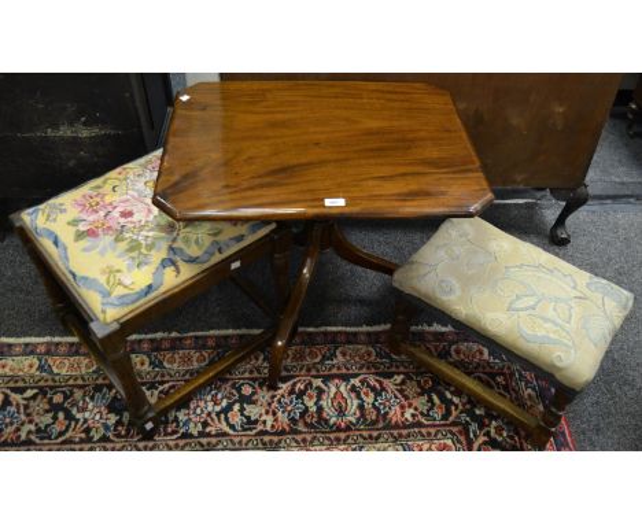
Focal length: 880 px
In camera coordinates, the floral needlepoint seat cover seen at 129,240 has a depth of 1.81 m.
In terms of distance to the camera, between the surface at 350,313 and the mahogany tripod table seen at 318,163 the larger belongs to the surface at 350,313.
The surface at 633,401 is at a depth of 2.06 m.
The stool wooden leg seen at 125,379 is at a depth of 1.80 m.
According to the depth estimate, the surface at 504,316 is 1.83 m from the camera.
